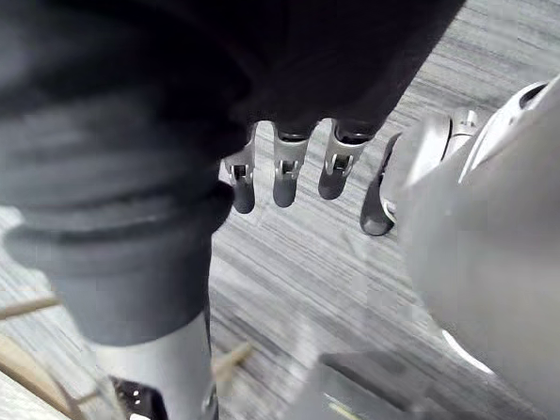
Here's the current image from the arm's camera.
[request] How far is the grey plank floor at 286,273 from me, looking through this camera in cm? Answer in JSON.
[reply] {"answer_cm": 62.9}
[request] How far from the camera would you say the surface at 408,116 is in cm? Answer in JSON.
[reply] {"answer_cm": 56.5}
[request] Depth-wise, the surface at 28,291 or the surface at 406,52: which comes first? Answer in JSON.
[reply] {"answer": "surface at 406,52"}
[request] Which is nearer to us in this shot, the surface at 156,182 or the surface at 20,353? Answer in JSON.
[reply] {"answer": "surface at 156,182"}
